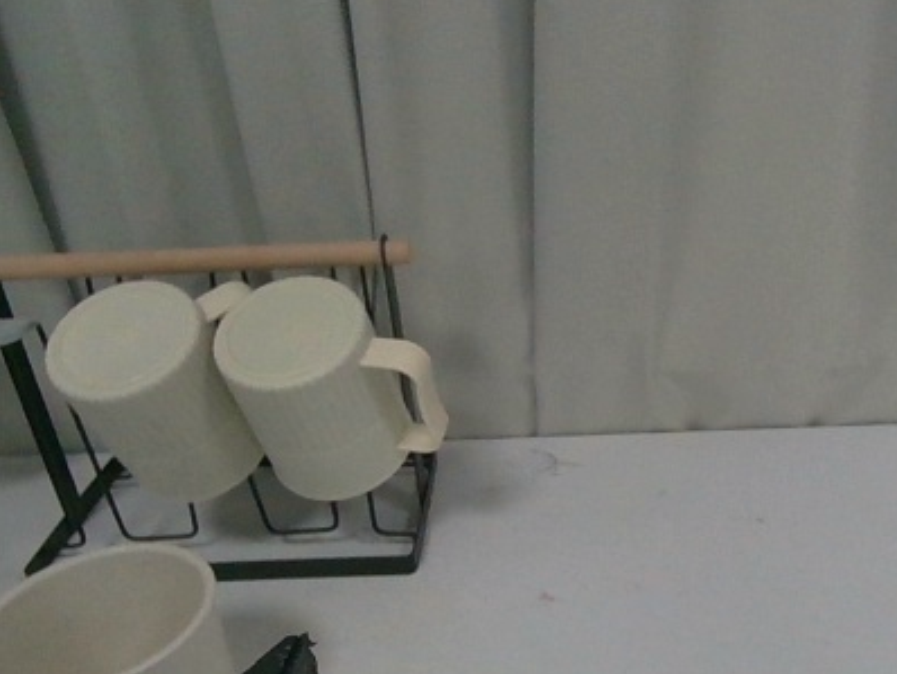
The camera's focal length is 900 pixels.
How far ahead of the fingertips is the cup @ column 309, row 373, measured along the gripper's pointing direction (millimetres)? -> 299 mm
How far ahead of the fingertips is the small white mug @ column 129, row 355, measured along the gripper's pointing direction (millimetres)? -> 308 mm
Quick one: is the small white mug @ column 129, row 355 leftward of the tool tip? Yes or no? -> Yes
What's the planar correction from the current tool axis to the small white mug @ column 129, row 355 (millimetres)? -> Left 219 mm and down 107 mm
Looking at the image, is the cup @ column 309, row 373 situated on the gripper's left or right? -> Left
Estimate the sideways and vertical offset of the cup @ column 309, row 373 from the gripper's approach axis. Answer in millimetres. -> Left 131 mm and down 112 mm
